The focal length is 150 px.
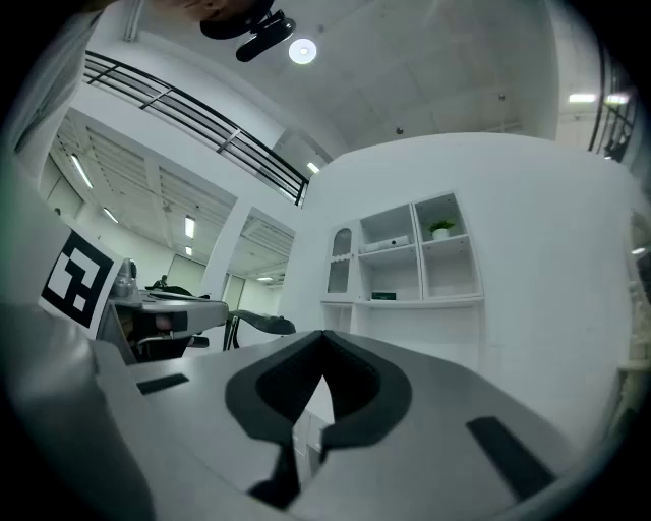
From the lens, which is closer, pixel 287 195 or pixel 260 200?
pixel 260 200

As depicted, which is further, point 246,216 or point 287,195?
point 287,195

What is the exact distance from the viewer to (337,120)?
2933 mm

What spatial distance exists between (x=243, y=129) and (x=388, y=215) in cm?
289.2

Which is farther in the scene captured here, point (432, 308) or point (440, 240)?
point (432, 308)

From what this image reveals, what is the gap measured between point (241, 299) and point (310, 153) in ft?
19.563

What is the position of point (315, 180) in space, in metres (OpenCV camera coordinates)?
(-0.188, -1.436, 2.683)

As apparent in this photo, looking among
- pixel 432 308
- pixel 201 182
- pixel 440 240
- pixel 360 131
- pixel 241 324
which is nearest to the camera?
pixel 440 240

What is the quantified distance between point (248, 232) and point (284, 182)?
1154 mm

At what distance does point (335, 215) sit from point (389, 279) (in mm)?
1062

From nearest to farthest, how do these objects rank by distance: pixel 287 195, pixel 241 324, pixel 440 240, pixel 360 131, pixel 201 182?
pixel 440 240, pixel 241 324, pixel 201 182, pixel 287 195, pixel 360 131

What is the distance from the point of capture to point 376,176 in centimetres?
156.8

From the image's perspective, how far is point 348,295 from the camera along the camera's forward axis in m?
0.958

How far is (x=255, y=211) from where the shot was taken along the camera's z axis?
6.636ft

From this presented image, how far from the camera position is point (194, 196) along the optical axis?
7.193ft

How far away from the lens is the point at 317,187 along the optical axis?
247.0 centimetres

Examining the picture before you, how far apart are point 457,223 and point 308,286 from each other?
4.712ft

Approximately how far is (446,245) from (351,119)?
12.531 ft

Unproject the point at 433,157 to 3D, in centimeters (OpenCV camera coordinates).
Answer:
(102.3, -95.4, 112.7)

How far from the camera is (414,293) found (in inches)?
35.51

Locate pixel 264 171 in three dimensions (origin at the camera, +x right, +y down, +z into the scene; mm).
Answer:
(-1099, -1558, 2460)

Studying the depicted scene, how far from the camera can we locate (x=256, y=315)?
1.189m

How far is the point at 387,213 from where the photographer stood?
1.022m
